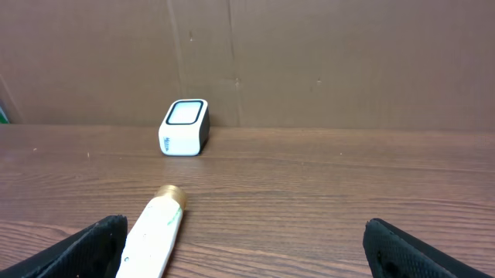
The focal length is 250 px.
With only the camera's flash as light, would the white barcode scanner receive more flash light than the white tube? -> no
To stretch a string straight from the camera to one object, which needs the longer string, the white tube or the white barcode scanner? -> the white barcode scanner
Gust hitting the white tube on its outward-facing side: would it move left or right in the photo? -> right
Someone who gets it right says the white tube is on which side of the gripper in the camera view, left or right? -> left
